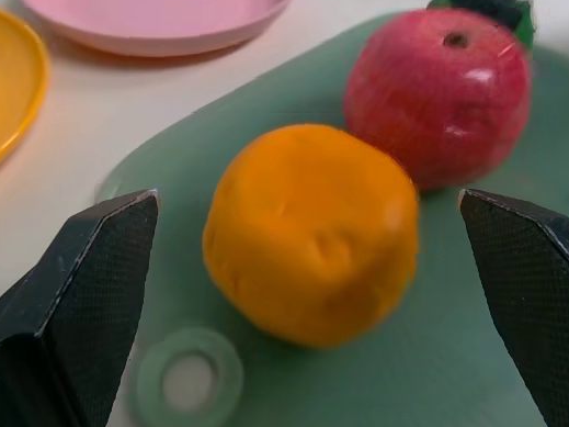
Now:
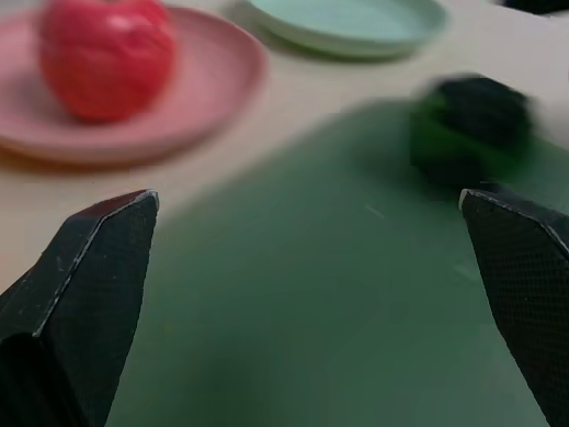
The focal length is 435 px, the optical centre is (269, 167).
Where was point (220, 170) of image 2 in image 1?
[264, 68]
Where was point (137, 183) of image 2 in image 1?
[197, 77]
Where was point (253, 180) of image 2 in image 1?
[292, 76]
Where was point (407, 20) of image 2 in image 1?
out of view
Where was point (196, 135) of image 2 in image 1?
[244, 38]
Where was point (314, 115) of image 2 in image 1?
[342, 25]
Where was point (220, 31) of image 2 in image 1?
out of view
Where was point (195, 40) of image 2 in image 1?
out of view
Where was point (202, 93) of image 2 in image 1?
[244, 6]
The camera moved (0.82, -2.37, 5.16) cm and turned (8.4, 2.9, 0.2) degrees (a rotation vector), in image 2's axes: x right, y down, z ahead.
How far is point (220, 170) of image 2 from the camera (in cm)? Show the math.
In image 1: (264, 68)
Lens distortion: small
Corrected for the turn = (264, 68) rotated by (-8.4, -2.9, -0.2) degrees = (242, 133)
Shift in y = 133 - 170 = -37 px
Pixels from centre = 133 - 167 = -34 px
Depth = (focal length · move down - pixels from centre · move ahead) / shift = (435 · (-2.37) - (-34) · 5.16) / (-37) = (-1030.95 - (-175.44)) / (-37) = -855.51 / (-37) = 23.1 cm
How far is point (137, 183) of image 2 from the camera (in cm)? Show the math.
In image 1: (197, 77)
Lens distortion: small
Corrected for the turn = (197, 77) rotated by (-8.4, -2.9, -0.2) degrees = (176, 142)
Shift in y = 142 - 183 = -41 px
Pixels from centre = 142 - 167 = -25 px
Depth = (focal length · move down - pixels from centre · move ahead) / shift = (435 · (-2.37) - (-25) · 5.16) / (-41) = (-1030.95 - (-129)) / (-41) = -901.95 / (-41) = 22.0 cm
